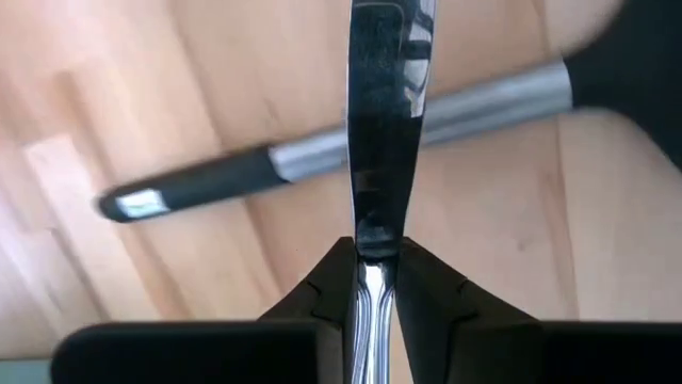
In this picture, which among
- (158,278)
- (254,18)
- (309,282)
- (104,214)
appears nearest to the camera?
(309,282)

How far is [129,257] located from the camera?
8.20 inches

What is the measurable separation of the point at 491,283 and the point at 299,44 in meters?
0.130

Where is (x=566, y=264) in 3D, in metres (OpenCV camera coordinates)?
(0.091, 0.028, 0.140)

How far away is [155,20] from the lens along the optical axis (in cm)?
15.2

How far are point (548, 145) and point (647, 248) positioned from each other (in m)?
0.056

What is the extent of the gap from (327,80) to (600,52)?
94 mm

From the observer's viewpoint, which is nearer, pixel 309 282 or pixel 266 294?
pixel 309 282

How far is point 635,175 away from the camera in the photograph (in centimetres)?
12.3

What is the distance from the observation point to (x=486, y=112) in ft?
0.388

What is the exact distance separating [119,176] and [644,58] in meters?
0.233

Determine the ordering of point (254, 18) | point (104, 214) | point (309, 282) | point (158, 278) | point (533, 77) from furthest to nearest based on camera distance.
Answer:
1. point (158, 278)
2. point (104, 214)
3. point (254, 18)
4. point (533, 77)
5. point (309, 282)

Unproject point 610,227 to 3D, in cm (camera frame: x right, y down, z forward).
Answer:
(10.2, 1.3, 13.1)

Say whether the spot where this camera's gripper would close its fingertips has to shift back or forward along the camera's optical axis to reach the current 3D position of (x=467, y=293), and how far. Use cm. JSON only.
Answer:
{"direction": "back", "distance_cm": 4.1}

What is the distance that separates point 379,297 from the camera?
98 millimetres

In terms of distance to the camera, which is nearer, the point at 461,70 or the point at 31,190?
the point at 461,70

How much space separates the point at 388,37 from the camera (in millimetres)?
72

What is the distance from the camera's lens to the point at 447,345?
2.47 inches

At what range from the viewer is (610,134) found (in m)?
0.121

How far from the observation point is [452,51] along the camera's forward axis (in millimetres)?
125

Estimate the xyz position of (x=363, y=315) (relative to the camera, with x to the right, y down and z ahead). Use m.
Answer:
(0.006, 0.034, 0.099)

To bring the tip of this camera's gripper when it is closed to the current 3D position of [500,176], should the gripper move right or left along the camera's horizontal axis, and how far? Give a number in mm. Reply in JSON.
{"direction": "right", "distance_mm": 52}

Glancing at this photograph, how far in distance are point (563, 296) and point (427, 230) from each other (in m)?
0.063

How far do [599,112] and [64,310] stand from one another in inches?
13.24

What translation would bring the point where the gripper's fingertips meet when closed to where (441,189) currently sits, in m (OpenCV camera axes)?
(0.031, -0.021, 0.034)

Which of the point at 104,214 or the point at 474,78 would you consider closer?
the point at 474,78

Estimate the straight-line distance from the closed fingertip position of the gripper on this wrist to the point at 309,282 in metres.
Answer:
0.040
